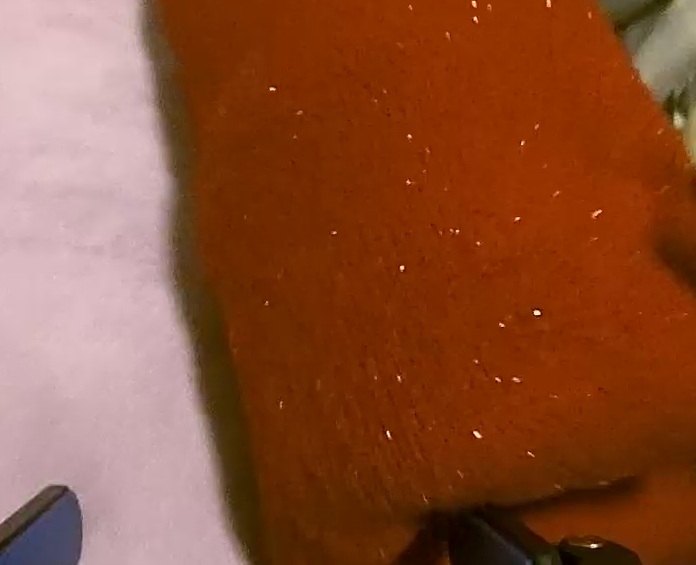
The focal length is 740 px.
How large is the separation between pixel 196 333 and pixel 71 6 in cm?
14.8

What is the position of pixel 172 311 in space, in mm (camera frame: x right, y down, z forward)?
(-46, 8, 193)

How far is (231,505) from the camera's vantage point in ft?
0.548

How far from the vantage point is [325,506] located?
5.19 inches

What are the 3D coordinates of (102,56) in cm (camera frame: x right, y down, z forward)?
(-8.5, -8.1, 24.6)

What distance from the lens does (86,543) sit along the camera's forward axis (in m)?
0.141

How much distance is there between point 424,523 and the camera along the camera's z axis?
0.131 meters

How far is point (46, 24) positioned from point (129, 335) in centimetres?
13.3

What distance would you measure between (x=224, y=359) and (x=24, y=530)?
92 mm

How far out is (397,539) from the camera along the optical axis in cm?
13.1

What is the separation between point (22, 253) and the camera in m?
0.178

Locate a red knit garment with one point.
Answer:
(407, 216)

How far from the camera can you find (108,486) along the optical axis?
15.2 cm

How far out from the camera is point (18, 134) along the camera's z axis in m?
0.202

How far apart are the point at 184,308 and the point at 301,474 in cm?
7.5
